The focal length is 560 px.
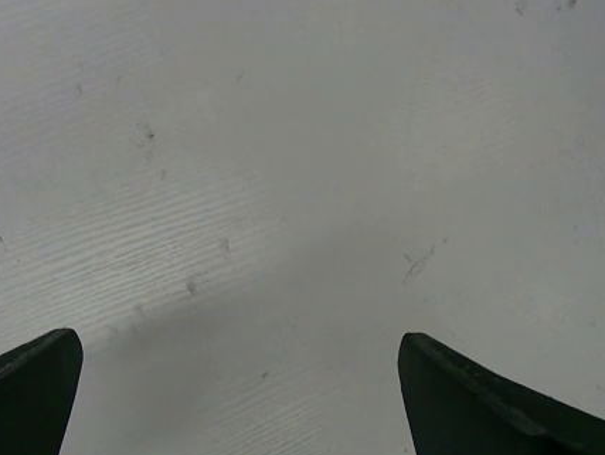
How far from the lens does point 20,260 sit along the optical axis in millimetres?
276

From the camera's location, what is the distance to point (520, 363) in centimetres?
33.5

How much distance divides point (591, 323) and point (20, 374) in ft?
1.11

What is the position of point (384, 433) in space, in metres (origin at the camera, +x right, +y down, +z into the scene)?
(0.047, 0.117, 0.310)

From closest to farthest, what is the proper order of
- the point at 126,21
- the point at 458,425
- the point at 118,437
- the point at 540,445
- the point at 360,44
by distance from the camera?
the point at 540,445 → the point at 458,425 → the point at 118,437 → the point at 126,21 → the point at 360,44

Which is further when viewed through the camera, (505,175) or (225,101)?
(505,175)

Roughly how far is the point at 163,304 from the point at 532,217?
0.23m

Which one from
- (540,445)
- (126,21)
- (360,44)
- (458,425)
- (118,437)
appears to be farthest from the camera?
(360,44)

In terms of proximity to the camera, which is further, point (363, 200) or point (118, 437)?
point (363, 200)

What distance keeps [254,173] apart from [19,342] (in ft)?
0.50

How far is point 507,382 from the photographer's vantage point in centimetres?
10.5

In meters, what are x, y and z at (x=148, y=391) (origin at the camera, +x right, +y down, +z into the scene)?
(-0.082, 0.087, 0.283)

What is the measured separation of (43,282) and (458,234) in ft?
0.77

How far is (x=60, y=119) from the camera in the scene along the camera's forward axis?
29.0 cm

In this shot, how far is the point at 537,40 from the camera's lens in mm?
363

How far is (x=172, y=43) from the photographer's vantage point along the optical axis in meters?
0.31

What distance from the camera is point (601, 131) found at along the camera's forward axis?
14.41 inches

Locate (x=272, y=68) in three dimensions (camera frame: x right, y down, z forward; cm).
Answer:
(-1.7, -8.9, 32.1)

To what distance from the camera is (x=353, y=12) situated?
13.24 inches

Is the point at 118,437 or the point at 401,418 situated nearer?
the point at 118,437

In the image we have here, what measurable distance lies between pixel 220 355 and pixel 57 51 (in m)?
0.18

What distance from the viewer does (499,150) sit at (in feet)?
1.14

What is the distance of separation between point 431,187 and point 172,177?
150mm
